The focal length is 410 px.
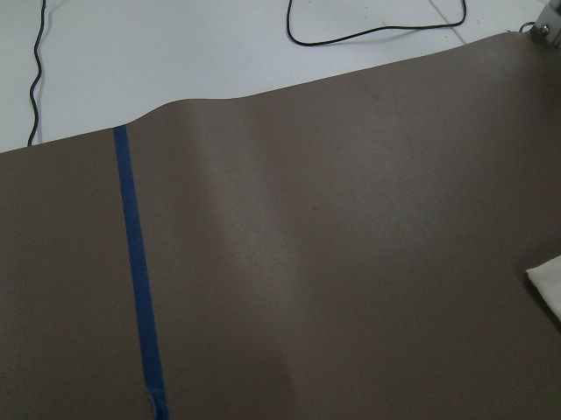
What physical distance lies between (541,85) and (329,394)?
0.297 metres

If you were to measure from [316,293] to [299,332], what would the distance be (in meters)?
0.026

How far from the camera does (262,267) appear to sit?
0.847 ft

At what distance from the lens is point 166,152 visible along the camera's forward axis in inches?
12.00

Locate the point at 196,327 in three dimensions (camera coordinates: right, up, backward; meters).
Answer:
(-0.050, -0.068, -0.240)

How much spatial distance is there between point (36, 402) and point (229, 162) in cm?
18.7

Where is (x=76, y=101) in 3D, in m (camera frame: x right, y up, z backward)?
(-0.242, 0.131, -0.483)

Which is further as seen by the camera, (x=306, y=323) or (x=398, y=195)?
(x=398, y=195)

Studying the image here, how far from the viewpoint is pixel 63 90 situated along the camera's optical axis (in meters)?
0.492

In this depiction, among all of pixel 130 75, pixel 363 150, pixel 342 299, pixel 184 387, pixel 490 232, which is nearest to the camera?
pixel 184 387

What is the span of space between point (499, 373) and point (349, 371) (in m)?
0.082

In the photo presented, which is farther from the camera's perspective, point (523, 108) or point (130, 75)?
point (130, 75)

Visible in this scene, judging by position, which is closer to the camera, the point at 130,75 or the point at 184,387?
the point at 184,387

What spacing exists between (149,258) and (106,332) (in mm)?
51

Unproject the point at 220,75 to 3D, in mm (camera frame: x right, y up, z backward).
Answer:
(-74, 168, -500)

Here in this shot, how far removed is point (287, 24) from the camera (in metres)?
0.545

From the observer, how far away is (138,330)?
240 millimetres

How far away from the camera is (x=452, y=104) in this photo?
323 mm

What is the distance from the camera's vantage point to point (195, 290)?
25.1 cm

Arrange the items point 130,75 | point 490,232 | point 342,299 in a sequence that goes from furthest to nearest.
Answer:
point 130,75
point 490,232
point 342,299

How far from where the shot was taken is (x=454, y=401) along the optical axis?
218 mm

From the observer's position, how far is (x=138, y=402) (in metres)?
0.220

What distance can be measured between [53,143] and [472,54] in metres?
0.351
